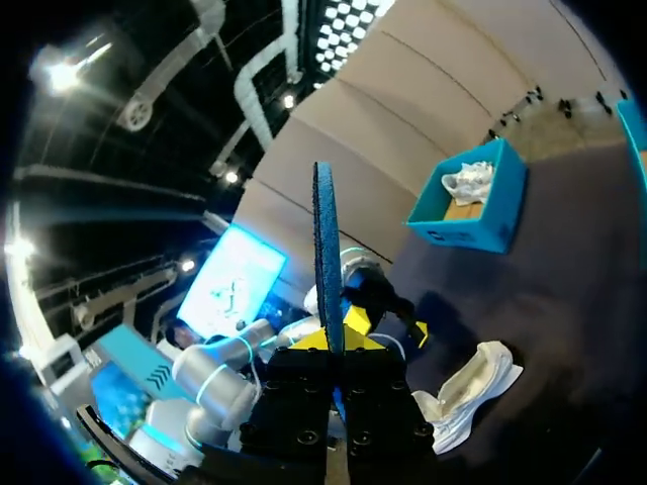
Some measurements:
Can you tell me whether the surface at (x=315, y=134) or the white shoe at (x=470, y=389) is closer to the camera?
the white shoe at (x=470, y=389)

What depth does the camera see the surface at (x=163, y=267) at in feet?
14.7 feet

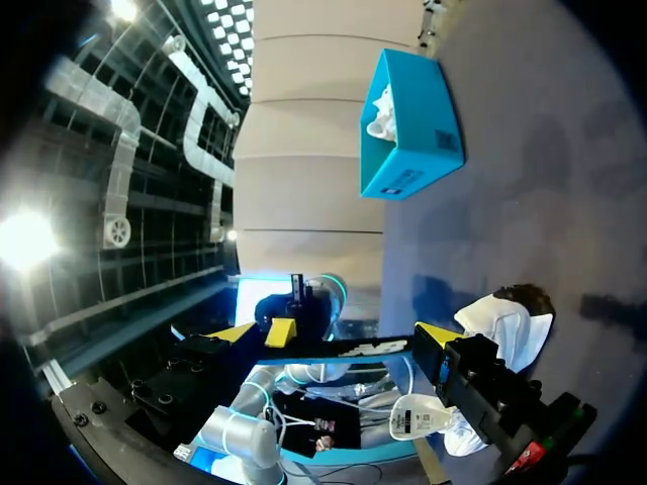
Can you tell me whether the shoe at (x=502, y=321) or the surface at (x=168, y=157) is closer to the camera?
the shoe at (x=502, y=321)

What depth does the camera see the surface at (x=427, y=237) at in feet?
1.7 feet

